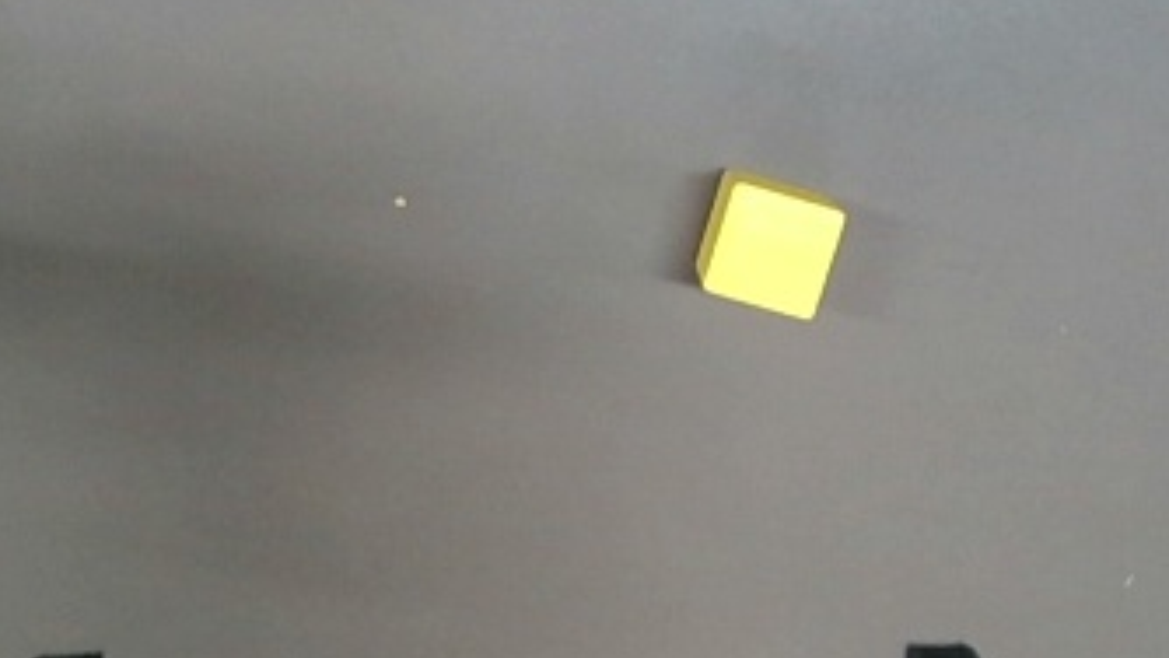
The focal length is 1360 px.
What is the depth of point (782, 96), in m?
0.61
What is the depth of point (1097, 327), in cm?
62.9
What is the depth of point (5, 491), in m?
0.65
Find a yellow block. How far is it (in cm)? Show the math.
Pixel: (771, 236)
Opposite edges: (707, 226), (831, 263)
Apparent size = sqrt((831 - 707)**2 + (263 - 226)**2) = 129 px
Actual size ~ 5.5 cm
Depth = focal length * actual size / apparent size = 1360 * 5.5 / 129 = 58.0 cm
